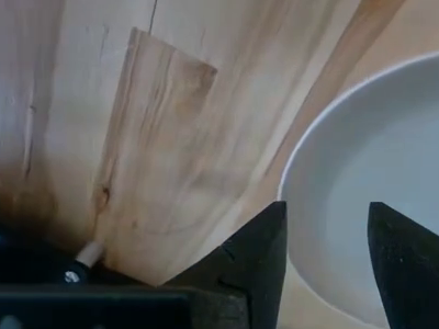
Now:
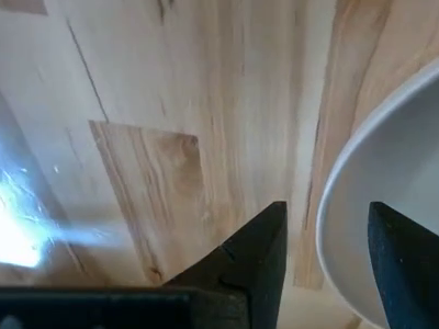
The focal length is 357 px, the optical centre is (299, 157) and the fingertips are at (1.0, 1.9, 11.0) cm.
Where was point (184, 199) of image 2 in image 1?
[178, 120]
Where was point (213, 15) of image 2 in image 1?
out of view
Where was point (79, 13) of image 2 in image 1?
out of view
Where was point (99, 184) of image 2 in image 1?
[105, 84]
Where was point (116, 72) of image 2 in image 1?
out of view
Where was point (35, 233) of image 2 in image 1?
[1, 116]
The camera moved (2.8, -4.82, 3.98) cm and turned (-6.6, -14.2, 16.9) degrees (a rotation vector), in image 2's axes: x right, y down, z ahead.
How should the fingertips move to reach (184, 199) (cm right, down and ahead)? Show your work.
In image 1: (178, 120)
Lens distortion: small
With the camera's turn undone = (178, 120) rotated by (6.6, 14.2, -16.9) degrees = (258, 104)
Disparity in y = 104 - 199 = -95 px
Pixels from centre = 104 - 157 = -53 px
Depth = (focal length * move down - pixels from centre * move ahead) / disparity = (357 * (-4.82) - (-53) * 3.98) / (-95) = (-1720.74 - (-210.94)) / (-95) = -1509.8 / (-95) = 15.9 cm
Right of the camera = (x - centre x) * depth / focal length = (184 - 299) * 15.9 / 357 = -5.1 cm
Down from the camera = (y - centre y) * depth / focal length = (199 - 157) * 15.9 / 357 = 1.9 cm
Offset = (right, down, depth) - fingertips = (-5.1, 1.9, 15.9) - (1.0, 1.9, 11.0) = (-6.1, 0.0, 4.9) cm
Would the fingertips close on that exact spot? no
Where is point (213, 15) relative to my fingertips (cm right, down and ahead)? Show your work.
In image 1: out of view, so can't triangulate
Depth by eye: about 10.4 cm
Right of the camera = (x - centre x) * depth / focal length = (213 - 299) * 10.4 / 357 = -2.5 cm
Down from the camera = (y - centre y) * depth / focal length = (15 - 157) * 10.4 / 357 = -4.1 cm
Offset = (right, down, depth) - fingertips = (-2.5, -4.1, 10.4) - (1.0, 1.9, 11.0) = (-3.5, -6.0, -0.6) cm
Would the fingertips close on that exact spot? no
